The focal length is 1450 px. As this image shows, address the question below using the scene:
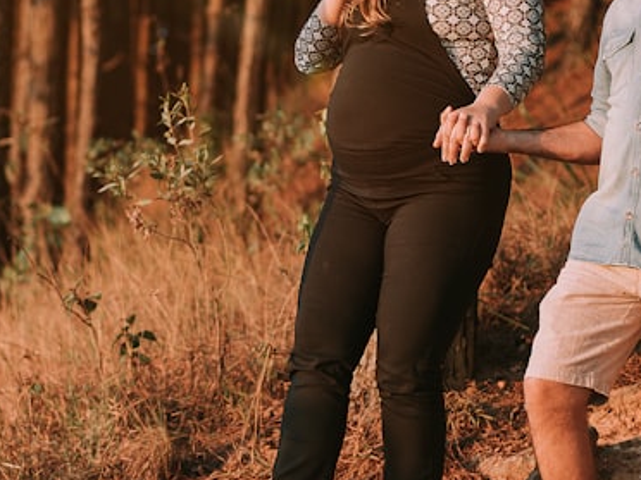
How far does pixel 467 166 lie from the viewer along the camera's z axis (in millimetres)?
3985

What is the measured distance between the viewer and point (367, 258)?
4115 mm

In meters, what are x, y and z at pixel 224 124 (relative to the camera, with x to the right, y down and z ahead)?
(-1.06, -1.27, 15.96)

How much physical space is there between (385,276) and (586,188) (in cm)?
442

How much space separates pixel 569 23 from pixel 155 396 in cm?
941

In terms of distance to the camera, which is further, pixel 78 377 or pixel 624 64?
pixel 78 377

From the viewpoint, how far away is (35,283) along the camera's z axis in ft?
26.3

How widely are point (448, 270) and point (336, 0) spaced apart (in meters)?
0.84

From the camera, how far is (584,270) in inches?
143

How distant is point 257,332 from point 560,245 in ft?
5.46

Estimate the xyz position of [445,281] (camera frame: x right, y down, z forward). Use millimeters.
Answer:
(335, 111, 3973)

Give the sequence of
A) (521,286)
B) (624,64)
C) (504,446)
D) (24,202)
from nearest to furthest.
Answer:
(624,64)
(504,446)
(521,286)
(24,202)

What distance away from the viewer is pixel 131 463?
5.27 meters

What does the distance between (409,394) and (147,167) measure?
2542mm

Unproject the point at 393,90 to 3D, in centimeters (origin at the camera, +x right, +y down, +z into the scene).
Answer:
(20, -41, 403)

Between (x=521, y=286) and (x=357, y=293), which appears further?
(x=521, y=286)

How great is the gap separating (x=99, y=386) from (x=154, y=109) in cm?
1174

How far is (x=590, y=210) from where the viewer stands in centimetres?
366

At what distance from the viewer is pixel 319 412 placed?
13.6ft

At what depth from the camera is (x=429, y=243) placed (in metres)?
3.97

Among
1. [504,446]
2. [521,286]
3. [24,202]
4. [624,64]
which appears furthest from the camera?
[24,202]

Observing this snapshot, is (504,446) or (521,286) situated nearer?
(504,446)

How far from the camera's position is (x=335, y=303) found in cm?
413
